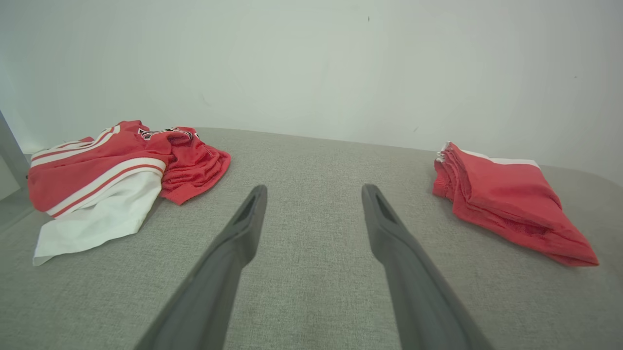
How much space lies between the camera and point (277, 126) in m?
0.674

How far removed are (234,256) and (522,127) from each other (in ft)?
2.847

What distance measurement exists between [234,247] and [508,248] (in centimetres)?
31.5

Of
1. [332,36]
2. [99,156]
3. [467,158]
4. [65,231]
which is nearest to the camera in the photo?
[65,231]

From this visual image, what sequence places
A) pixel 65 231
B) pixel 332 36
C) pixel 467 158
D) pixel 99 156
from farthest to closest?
1. pixel 332 36
2. pixel 467 158
3. pixel 99 156
4. pixel 65 231

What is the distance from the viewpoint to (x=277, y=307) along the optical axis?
0.636 ft

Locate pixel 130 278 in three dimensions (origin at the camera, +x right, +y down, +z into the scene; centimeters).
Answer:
(-16.0, 8.3, 20.1)

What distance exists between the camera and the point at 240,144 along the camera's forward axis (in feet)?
1.423

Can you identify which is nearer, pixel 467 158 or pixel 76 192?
pixel 76 192

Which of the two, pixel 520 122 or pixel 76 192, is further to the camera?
pixel 520 122

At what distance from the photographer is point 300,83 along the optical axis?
0.617 m

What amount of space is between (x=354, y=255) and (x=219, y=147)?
1.010 feet

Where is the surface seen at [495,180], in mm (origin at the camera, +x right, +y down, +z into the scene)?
(246, -6, 307)

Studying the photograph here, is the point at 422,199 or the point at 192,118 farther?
the point at 192,118

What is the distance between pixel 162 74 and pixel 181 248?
1.938 feet

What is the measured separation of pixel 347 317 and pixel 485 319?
124mm

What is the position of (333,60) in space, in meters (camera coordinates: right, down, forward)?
(0.054, -0.314, 0.587)

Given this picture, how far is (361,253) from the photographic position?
0.783ft

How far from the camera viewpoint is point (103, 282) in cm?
19.6

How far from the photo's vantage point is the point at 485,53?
562mm

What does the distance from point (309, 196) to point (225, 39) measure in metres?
0.506

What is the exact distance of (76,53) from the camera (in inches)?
23.23

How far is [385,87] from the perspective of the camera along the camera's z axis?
614 millimetres
